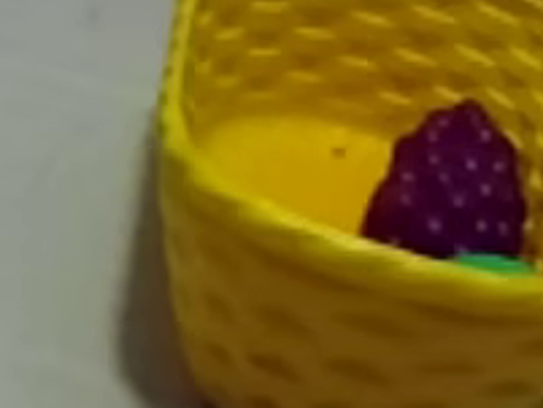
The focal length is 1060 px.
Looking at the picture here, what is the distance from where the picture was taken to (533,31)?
43.8 centimetres

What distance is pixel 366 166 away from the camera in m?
0.464

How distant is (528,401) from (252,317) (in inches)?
3.36

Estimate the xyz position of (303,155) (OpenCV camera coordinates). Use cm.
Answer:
(1.4, -2.1, 45.9)

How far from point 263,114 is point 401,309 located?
0.690 feet

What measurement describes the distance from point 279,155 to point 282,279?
0.187 m

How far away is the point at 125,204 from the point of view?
415 mm

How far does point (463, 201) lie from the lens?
38.6cm

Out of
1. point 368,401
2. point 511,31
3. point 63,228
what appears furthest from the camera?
point 511,31

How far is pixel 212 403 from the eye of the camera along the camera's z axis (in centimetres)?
33.9

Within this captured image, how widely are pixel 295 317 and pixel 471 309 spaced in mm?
48

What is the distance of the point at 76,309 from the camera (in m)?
0.365

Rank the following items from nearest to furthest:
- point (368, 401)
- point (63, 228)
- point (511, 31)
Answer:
1. point (368, 401)
2. point (63, 228)
3. point (511, 31)

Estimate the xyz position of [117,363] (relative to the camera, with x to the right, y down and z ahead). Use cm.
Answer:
(-5.2, 5.4, 35.1)

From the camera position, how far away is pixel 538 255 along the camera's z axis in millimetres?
411

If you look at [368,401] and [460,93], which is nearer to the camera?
[368,401]

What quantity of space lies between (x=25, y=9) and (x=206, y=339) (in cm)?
26.3

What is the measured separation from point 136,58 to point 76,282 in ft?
0.513

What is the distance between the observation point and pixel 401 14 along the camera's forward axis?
0.451 meters

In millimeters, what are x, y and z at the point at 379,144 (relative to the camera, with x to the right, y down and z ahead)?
(49, -27, 475)

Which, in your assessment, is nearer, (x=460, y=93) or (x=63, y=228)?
(x=63, y=228)

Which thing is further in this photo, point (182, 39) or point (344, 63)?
point (344, 63)

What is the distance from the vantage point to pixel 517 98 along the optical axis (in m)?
0.449
